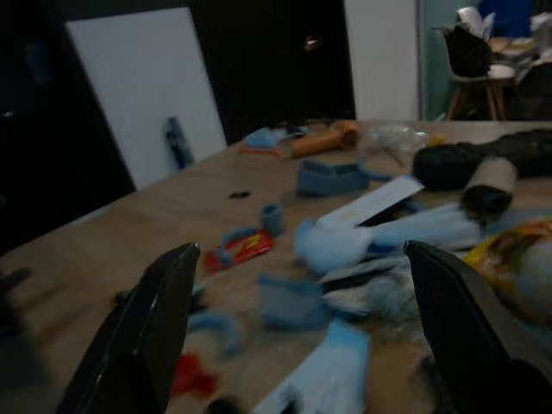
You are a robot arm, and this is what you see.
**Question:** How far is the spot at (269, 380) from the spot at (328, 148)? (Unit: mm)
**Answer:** 516 millimeters

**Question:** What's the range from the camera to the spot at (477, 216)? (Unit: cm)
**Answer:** 36.4 centimeters

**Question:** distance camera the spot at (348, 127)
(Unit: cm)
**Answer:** 65.3 centimeters

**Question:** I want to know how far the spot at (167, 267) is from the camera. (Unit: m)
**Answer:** 0.086 meters

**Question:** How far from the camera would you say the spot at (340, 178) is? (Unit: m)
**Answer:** 0.498 meters

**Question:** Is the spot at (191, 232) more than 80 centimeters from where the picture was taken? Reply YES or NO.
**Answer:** NO

